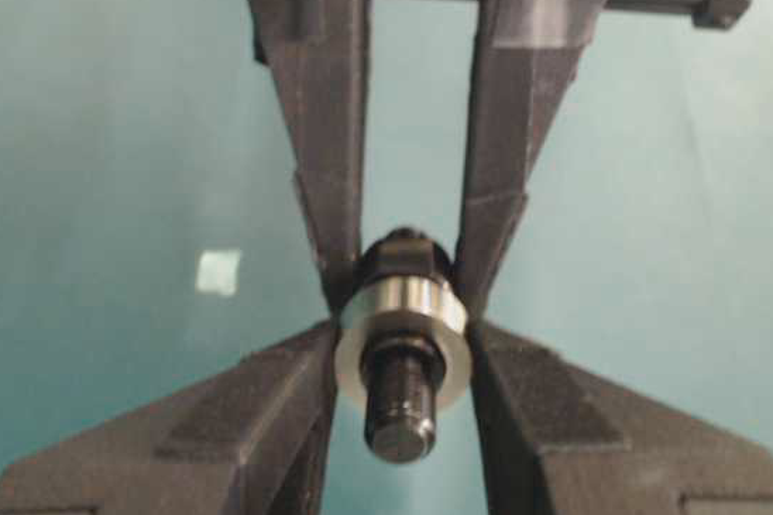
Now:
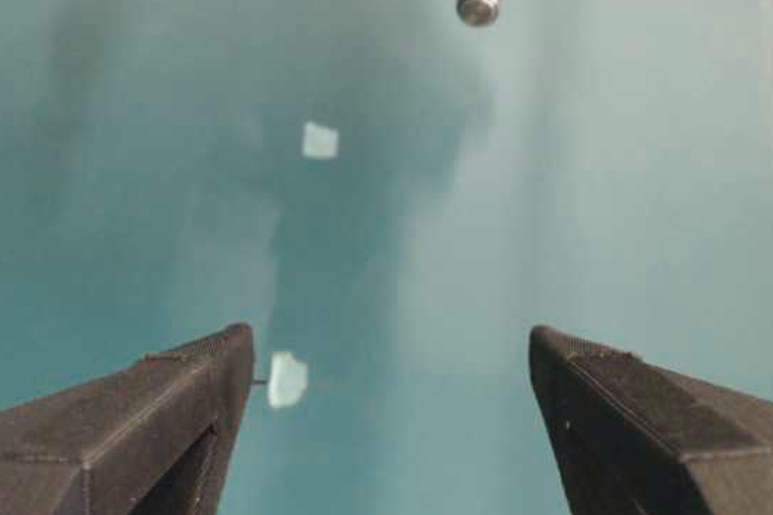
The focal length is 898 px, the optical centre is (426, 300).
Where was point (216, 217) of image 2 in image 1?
out of view
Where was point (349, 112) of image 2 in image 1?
out of view
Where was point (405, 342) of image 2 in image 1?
out of view
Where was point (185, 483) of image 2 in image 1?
on the gripper
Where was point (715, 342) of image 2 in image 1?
out of view
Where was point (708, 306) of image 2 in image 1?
out of view
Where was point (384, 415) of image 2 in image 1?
out of view
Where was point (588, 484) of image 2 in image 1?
on the gripper
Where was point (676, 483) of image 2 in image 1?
on the gripper
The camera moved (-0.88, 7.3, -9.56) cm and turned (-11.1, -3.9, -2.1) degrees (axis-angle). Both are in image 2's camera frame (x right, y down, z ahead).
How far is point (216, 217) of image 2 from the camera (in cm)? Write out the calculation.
Match in image 1: out of view, so can't triangulate
Estimated depth: about 26.5 cm
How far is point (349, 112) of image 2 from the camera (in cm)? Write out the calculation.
Match in image 1: out of view, so can't triangulate
Estimated depth: about 29.3 cm
